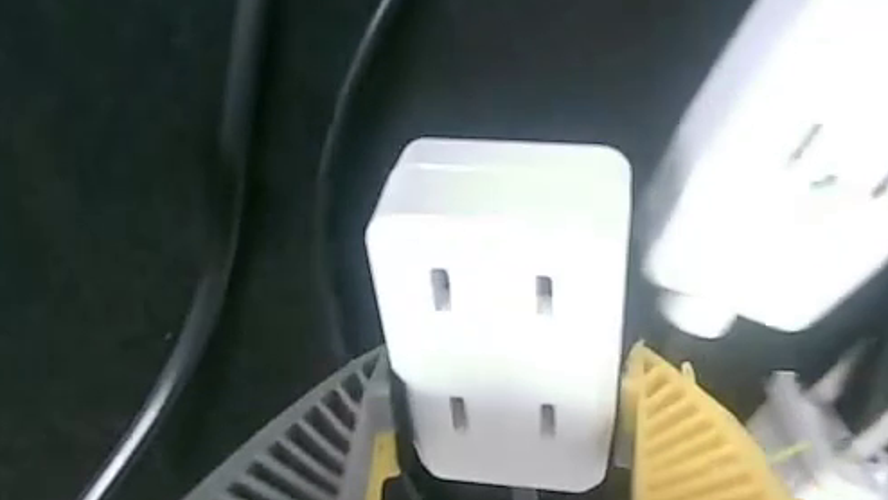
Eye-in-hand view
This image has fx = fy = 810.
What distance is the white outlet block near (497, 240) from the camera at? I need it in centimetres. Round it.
roughly 10 centimetres
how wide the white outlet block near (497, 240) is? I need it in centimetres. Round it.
roughly 3 centimetres
